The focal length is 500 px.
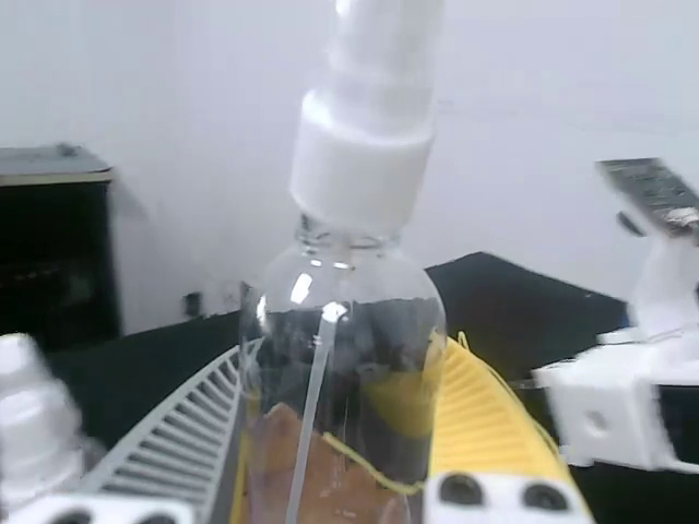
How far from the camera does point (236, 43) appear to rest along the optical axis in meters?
1.400

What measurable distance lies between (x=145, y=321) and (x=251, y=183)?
2.546ft

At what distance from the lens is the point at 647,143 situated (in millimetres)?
624

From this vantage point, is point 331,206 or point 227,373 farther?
point 227,373

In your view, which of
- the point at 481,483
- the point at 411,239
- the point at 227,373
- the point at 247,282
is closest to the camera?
the point at 481,483

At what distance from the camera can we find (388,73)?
7.0cm

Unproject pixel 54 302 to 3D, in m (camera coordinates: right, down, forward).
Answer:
(-0.947, 0.159, 1.661)

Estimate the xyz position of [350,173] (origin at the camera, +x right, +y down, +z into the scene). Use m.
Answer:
(0.002, -0.013, 0.077)

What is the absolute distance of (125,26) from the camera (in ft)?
5.245

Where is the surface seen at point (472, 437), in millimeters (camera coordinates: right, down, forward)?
(25, 34, 93)

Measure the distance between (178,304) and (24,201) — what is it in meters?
0.620

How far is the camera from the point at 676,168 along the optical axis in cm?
60.2

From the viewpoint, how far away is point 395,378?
9.1 centimetres

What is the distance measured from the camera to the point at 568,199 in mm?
711

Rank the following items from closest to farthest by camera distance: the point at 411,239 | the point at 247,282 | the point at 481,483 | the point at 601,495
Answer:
the point at 481,483, the point at 601,495, the point at 411,239, the point at 247,282

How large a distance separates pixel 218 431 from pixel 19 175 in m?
1.687

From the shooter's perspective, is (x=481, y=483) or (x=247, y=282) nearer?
(x=481, y=483)

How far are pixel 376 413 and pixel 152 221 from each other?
1.838m

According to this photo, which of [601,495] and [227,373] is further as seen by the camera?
[601,495]

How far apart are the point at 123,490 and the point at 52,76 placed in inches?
72.84

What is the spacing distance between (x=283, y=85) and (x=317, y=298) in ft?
4.097

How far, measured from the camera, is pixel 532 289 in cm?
64.8

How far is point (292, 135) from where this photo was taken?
4.122ft
